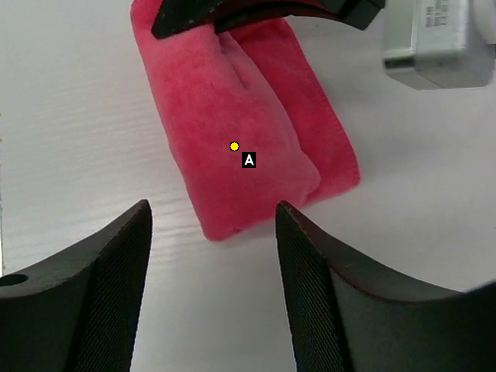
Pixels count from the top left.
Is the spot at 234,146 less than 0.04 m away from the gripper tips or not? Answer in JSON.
{"answer": false}

